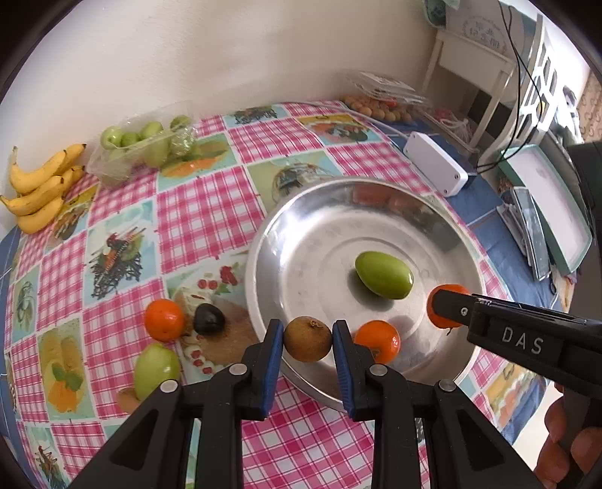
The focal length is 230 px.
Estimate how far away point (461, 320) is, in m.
0.117
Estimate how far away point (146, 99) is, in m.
0.261
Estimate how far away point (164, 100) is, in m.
0.285
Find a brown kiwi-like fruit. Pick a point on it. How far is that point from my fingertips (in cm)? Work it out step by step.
Where the fingertips would meet: pixel (304, 325), depth: about 13.1 cm
Brown kiwi-like fruit: pixel (308, 338), depth: about 11.1 cm
Ahead = object depth - fingertip depth = 11.1 - 13.1 = -2.0 cm
Right of the fingertips: about 0.2 cm
Down from the fingertips: about 0.2 cm
Straight-line distance = sqrt(ahead^2 + right^2 + down^2) = sqrt((-2.0)^2 + 0.2^2 + 0.2^2) = 2.0 cm
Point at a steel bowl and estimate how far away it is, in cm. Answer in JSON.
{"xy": [306, 246], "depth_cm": 22.9}
